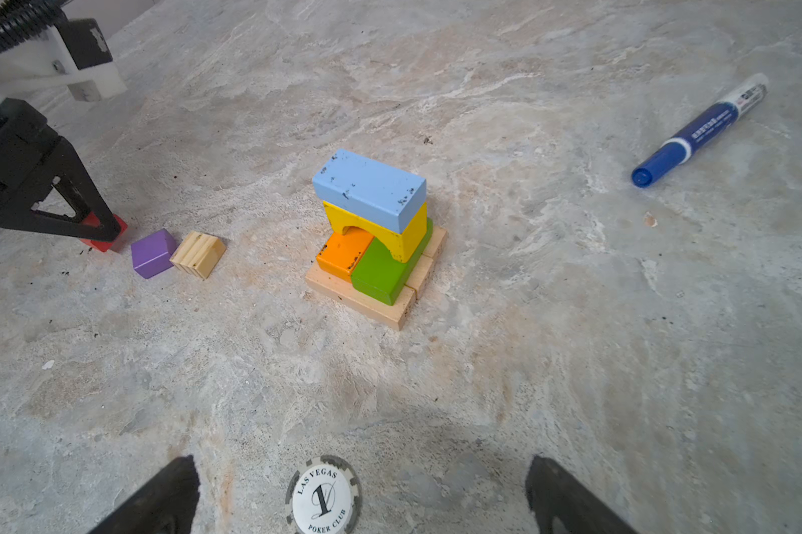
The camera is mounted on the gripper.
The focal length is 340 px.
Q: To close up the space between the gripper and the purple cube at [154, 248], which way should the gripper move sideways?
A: left
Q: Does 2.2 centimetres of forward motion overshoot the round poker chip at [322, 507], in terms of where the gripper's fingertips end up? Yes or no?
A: No
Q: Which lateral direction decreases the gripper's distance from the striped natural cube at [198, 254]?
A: left
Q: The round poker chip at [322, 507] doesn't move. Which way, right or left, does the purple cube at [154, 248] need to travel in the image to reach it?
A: right
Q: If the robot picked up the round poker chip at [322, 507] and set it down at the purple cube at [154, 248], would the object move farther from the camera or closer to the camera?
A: farther
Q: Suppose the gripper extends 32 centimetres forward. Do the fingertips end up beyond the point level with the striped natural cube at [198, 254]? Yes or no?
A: Yes
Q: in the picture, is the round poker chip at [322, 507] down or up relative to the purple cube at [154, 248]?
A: down
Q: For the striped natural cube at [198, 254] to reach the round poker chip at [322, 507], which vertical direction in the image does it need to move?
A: down
